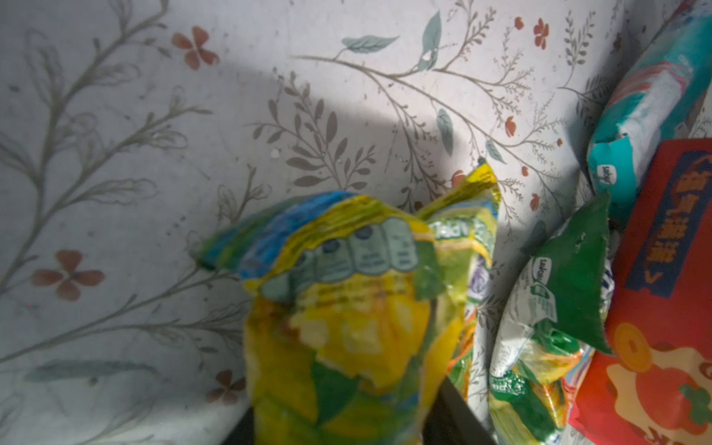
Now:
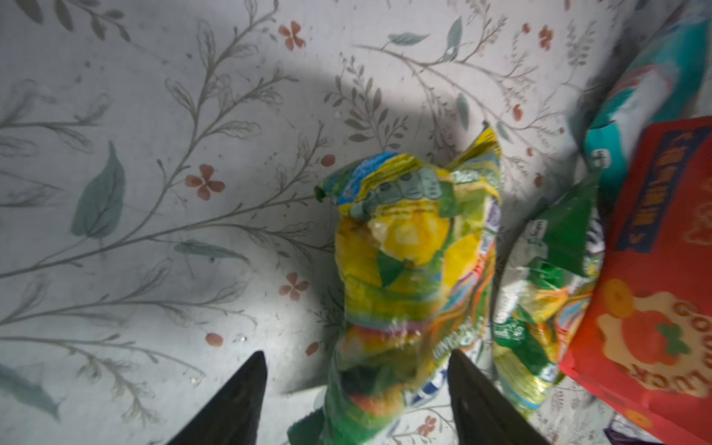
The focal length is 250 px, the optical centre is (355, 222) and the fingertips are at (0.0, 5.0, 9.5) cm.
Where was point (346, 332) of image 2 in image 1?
out of view
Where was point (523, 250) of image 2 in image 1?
[526, 301]
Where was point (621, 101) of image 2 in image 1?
[630, 108]
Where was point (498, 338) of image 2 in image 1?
[495, 391]
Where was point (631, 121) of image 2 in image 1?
[641, 131]
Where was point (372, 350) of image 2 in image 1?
out of view
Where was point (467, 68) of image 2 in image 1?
[448, 77]
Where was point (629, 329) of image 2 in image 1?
[646, 386]
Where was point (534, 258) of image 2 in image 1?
[541, 320]
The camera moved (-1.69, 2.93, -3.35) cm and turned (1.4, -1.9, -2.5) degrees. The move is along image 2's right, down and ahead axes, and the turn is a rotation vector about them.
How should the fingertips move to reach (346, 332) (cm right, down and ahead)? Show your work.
In image 1: out of view, so can't triangulate
Depth by eye ≈ 9.9 cm
Right of the camera ≈ -0.4 cm
Down from the camera ≈ 4.1 cm
From the fingertips = (right, down, depth) − fingertips = (-0.4, 4.1, 9.9) − (0.0, 5.0, 9.5) = (-0.4, -0.9, 0.4) cm
Would the fingertips close on that exact spot? maybe
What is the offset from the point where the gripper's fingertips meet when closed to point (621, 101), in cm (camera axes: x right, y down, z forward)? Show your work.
In image 1: (630, 108)
Lens distortion: small
Corrected for the turn = (630, 108) rotated by (-1.4, 1.9, 2.5) degrees = (651, 124)
Parallax in x = 651 − 621 = 30 px
Pixels from centre = 651 − 355 = 296 px
Depth = (focal length × move right − pixels from centre × move ahead) ÷ parallax = (250 × (-1.69) − 296 × (-3.35)) ÷ 30 = (-422.5 − (-991.6)) ÷ 30 = 569.1 ÷ 30 = 19.0 cm
Right of the camera ≈ 20.3 cm
Down from the camera ≈ -8.6 cm
From the fingertips = (right, down, depth) − fingertips = (20.3, -8.6, 19.0) − (0.0, 5.0, 9.5) = (20.3, -13.6, 9.5) cm
Would the fingertips close on that exact spot? no
